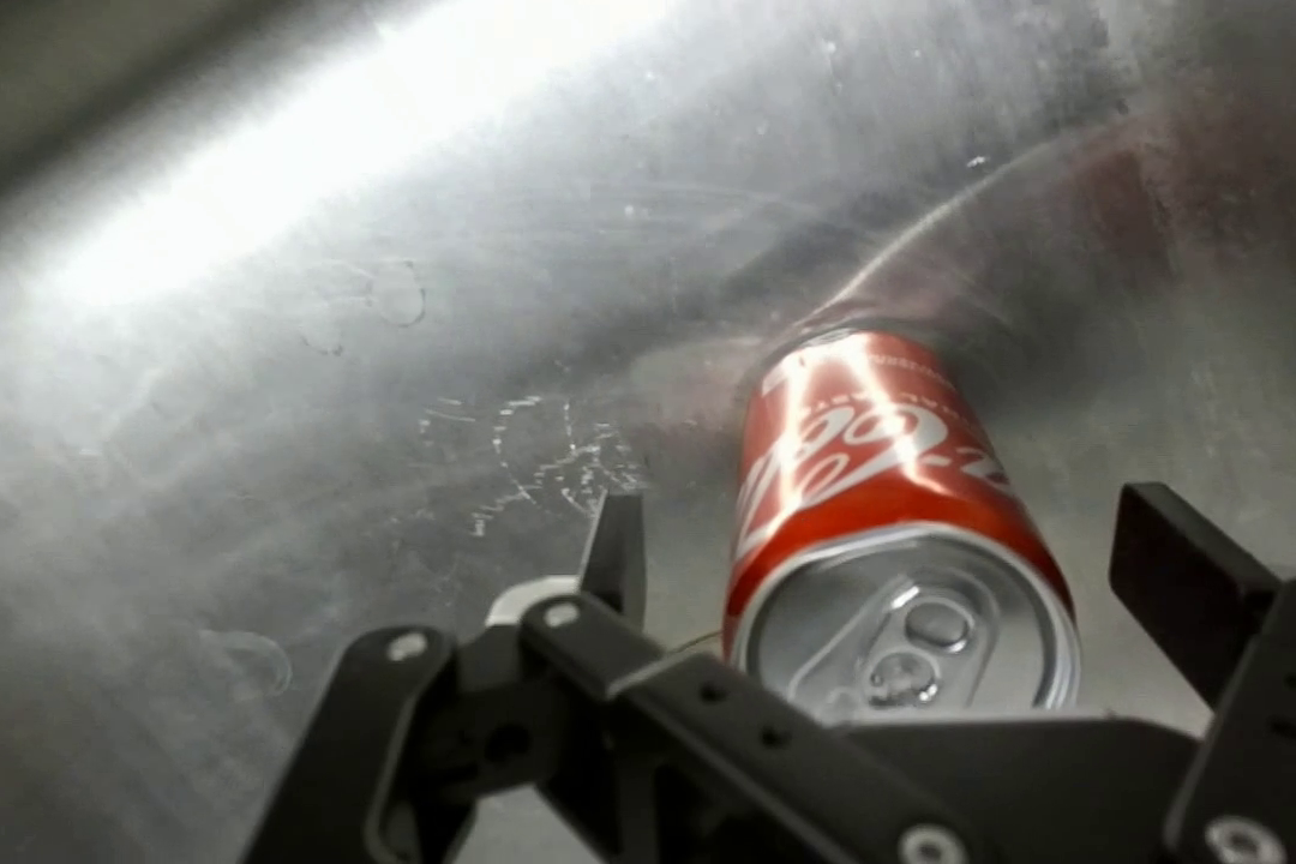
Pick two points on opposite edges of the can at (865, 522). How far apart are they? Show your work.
Physical span ≈ 4.8 cm
Edge pixels: (738, 529), (1029, 514)
Span in the image = √((1029 - 738)² + (529 - 514)²) = 291 px
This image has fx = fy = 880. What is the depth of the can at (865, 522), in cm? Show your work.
Distance from the camera = focal length × physical span / span in the image = 880 × 4.8 / 291 = 14.5 cm
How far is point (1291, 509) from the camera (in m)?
0.229
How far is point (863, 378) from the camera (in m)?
0.184
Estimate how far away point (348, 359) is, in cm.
23.4
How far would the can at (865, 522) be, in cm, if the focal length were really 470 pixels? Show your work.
Distance from the camera = focal length × physical span / span in the image = 470 × 4.8 / 291 = 7.8 cm
